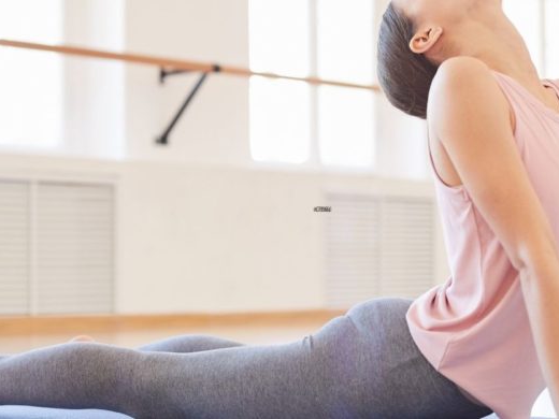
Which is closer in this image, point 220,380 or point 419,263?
point 220,380

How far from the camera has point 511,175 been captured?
1325mm

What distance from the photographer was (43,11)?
19.8 ft

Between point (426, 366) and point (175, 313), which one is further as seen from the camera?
point (175, 313)

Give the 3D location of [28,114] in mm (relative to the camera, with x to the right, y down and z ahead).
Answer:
(-1197, -454, 5982)

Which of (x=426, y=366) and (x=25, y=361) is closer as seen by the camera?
(x=426, y=366)

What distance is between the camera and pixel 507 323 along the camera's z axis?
141cm

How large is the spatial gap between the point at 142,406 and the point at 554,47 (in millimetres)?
7294

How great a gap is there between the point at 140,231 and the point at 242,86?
113 centimetres

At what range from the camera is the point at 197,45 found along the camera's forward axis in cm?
628

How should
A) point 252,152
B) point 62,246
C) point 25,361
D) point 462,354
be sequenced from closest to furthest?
point 462,354 → point 25,361 → point 62,246 → point 252,152

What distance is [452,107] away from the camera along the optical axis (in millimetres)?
1358

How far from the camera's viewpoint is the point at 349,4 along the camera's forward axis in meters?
7.32

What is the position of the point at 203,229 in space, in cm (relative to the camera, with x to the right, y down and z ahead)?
(-37, 10, 604)

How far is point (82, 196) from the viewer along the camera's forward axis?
5667mm

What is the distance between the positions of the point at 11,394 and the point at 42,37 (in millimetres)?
4401

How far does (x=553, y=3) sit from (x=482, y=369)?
7.49 meters

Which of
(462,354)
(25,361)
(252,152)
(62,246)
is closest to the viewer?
(462,354)

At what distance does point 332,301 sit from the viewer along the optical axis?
259 inches

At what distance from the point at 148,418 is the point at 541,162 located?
2.22 feet

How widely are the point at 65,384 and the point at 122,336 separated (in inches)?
125

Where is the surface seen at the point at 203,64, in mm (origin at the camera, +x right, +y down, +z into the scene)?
(-354, -676, 5836)

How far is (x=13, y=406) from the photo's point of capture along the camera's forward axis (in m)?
2.11
